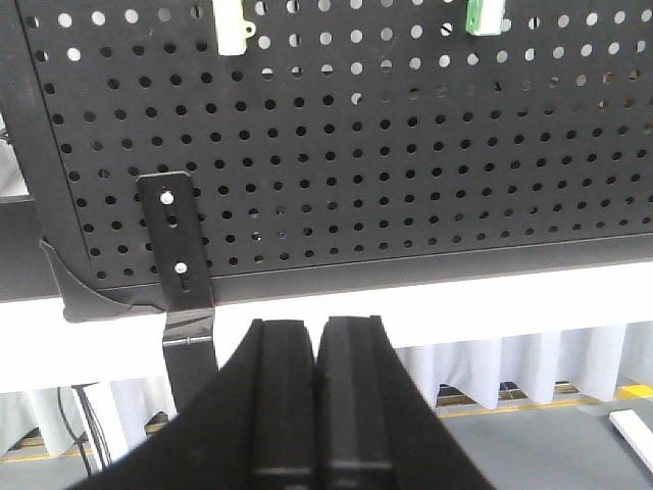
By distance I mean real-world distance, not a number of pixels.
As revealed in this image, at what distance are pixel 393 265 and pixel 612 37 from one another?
178mm

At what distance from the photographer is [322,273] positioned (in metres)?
0.33

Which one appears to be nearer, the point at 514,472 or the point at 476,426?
the point at 514,472

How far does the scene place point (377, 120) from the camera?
0.937ft

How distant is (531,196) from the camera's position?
1.038 ft

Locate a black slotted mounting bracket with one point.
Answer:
(180, 266)

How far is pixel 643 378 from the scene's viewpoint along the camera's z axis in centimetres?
137.6

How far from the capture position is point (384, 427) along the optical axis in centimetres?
7.6

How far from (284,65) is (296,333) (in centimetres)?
19.5

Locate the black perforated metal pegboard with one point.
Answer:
(408, 153)

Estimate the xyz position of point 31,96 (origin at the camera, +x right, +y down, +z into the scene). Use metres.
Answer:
(-0.146, -0.065, 0.262)

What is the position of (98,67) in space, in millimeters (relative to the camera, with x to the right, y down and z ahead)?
(-110, -79, 260)

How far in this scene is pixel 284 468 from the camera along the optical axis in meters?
0.07

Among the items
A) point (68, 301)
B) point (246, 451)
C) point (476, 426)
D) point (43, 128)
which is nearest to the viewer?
point (246, 451)

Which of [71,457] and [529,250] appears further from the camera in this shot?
[71,457]

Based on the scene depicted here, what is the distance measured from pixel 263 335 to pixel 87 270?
9.51 inches

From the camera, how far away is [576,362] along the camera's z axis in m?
1.32

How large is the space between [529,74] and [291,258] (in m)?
0.17

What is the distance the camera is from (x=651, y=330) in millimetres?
1303
